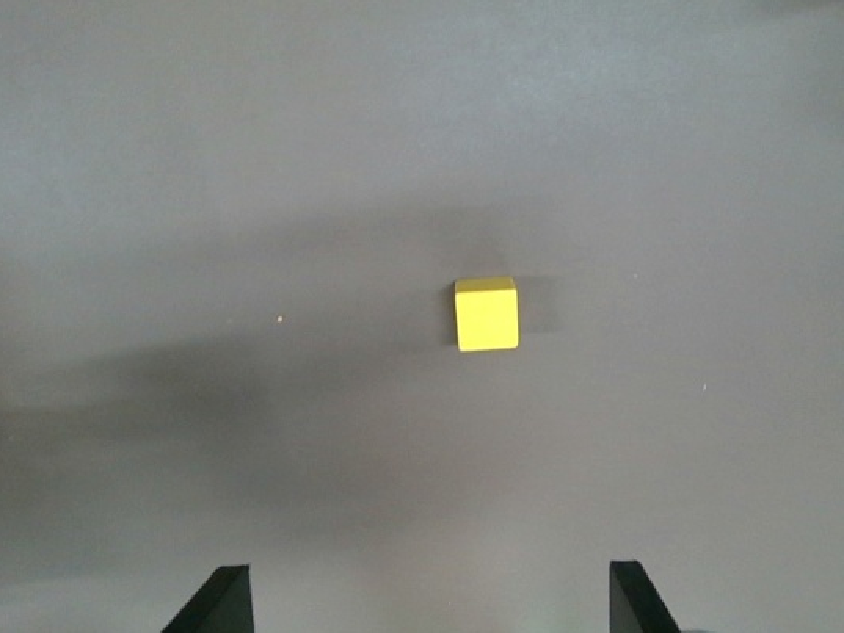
(1) find the forward offset of the block near x=483, y=312 from the fingertips along the gripper's pointing direction
Solution: That'd be 33cm.
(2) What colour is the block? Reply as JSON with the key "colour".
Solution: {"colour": "yellow"}
(3) which way to nudge the arm for the block near x=483, y=312, left or right
Solution: I'd say right.
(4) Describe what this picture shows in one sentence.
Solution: A small yellow block sits on a plain grey surface, with the two dark fingers of a gripper visible at the bottom edge.
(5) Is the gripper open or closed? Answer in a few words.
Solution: Open, with fingers apart
